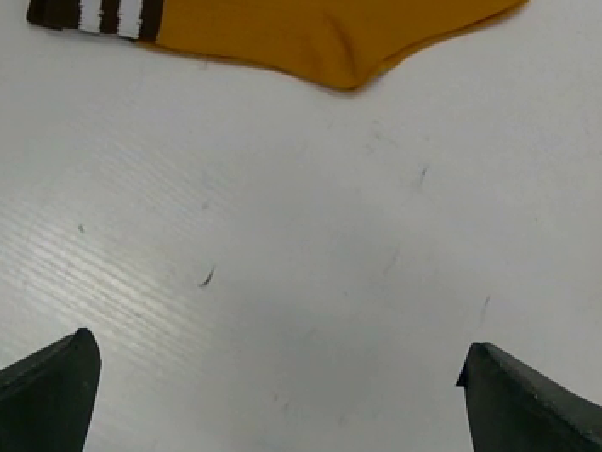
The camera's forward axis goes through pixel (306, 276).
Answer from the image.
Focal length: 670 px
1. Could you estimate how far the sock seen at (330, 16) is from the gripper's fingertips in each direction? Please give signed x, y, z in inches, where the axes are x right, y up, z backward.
(0.8, 6.8, -9.6)
